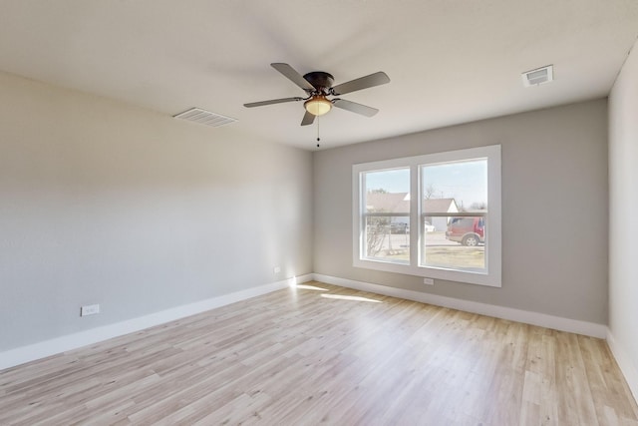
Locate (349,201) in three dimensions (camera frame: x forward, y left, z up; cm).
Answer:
(531, -56, 22)

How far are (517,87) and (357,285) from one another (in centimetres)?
366

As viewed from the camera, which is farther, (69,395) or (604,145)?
(604,145)

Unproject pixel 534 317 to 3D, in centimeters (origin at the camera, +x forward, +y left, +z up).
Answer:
(350, -262, -127)

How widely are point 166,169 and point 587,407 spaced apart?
181 inches

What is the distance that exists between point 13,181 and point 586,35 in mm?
4826

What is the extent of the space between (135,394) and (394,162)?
426cm

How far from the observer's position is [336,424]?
6.19 ft

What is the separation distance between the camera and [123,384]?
2344 millimetres

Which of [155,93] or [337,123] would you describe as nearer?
[155,93]

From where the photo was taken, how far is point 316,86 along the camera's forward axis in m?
2.55

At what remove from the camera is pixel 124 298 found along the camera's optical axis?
10.8 ft

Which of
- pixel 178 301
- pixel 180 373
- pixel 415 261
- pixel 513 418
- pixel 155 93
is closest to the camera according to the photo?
pixel 513 418

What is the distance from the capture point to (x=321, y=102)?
2.49 m

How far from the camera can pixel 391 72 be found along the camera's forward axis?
2582 mm

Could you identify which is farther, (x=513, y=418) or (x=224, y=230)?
(x=224, y=230)

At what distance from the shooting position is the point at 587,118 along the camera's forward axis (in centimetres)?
321

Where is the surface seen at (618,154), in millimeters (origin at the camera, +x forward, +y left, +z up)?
(2678, -2777, 545)

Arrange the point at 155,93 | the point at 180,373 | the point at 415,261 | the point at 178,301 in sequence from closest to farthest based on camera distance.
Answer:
1. the point at 180,373
2. the point at 155,93
3. the point at 178,301
4. the point at 415,261

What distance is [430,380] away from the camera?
7.80 feet

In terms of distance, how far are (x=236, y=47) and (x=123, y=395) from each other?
2.79 meters

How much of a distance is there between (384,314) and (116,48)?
13.0 ft

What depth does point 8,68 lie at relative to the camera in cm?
251
